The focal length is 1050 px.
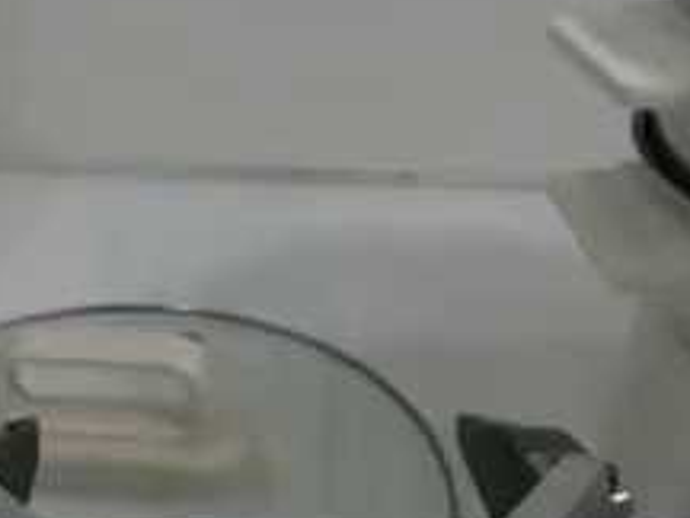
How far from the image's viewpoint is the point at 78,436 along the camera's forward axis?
412mm

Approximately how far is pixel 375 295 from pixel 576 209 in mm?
240

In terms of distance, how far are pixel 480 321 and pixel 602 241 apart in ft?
0.762

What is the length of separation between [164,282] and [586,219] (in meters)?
0.298

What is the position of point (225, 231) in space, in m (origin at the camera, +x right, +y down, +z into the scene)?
(-0.077, -0.018, 0.654)

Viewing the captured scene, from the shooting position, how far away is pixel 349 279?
0.606 metres

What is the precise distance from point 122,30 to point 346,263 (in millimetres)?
224

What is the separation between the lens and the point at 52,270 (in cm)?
60.1

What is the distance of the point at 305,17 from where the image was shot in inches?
26.96

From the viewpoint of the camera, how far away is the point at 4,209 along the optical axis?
670 millimetres

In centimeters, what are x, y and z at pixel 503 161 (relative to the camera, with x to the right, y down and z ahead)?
(10.4, -6.7, 72.9)

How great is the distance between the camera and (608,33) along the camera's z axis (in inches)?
13.45

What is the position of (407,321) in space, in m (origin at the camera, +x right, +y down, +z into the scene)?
(0.030, 0.032, 0.569)

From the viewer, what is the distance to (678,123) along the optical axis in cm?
35.0

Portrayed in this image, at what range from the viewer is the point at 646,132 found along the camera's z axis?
0.370 metres

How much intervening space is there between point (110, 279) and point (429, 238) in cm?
19.7

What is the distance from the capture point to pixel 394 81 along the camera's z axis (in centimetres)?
70.4
